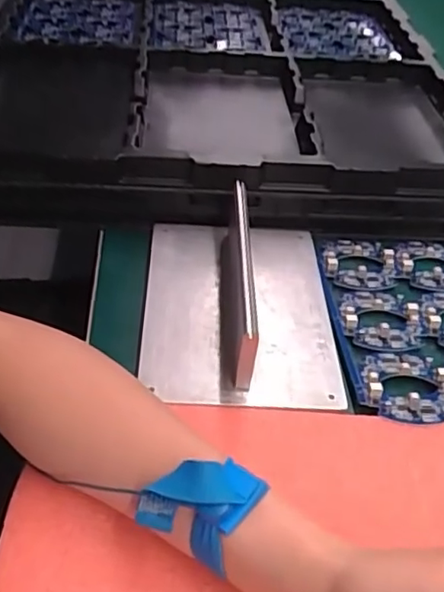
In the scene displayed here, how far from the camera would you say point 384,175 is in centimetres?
51.7

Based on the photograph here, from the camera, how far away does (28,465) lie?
1.122 ft

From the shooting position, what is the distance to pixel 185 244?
0.513m

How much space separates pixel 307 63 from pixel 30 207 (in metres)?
0.355

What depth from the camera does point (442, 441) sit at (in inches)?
14.78

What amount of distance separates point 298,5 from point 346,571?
2.605 ft

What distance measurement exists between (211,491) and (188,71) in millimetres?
537

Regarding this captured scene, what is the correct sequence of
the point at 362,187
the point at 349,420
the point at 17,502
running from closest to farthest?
the point at 17,502 < the point at 349,420 < the point at 362,187

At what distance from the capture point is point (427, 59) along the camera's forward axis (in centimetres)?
72.5

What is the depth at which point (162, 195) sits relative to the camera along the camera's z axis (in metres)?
0.513

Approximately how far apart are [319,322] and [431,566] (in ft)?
0.803

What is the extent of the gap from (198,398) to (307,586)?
16.2 cm

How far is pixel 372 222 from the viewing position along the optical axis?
540mm

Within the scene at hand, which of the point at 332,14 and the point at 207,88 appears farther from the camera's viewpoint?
the point at 332,14

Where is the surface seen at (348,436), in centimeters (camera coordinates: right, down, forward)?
(8.0, 8.8, 37.4)

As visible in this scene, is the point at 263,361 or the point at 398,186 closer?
the point at 263,361

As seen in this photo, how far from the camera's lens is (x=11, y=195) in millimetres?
505

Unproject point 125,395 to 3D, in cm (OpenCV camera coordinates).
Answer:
(-5.2, 5.4, 31.7)

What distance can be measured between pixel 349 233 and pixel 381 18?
1.422ft

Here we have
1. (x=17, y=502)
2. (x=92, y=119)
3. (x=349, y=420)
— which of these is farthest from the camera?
(x=92, y=119)

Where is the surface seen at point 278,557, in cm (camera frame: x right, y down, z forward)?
(2.4, 11.1, 24.9)

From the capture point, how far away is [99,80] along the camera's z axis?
0.647 metres

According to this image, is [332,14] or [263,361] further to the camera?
[332,14]
